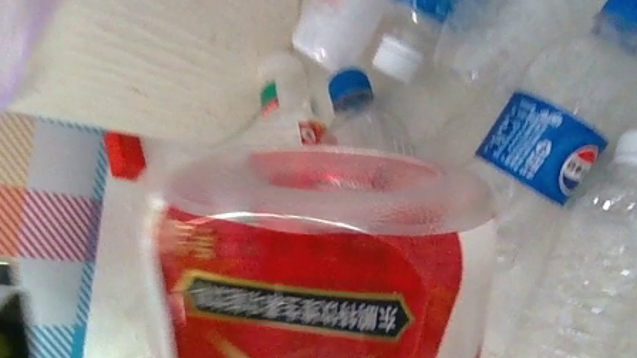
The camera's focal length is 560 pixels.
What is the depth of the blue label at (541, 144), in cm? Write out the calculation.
Actual span: about 5.3 cm
Endpoints: (499, 119), (587, 172)
Span in pixels = sqrt((587 - 499)^2 + (172 - 119)^2) = 103 px
Distance from the camera = focal length * actual span / span in pixels = 560 * 5.3 / 103 = 28.8 cm
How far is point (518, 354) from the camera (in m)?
0.333
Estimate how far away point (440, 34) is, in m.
0.354
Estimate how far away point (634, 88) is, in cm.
30.1
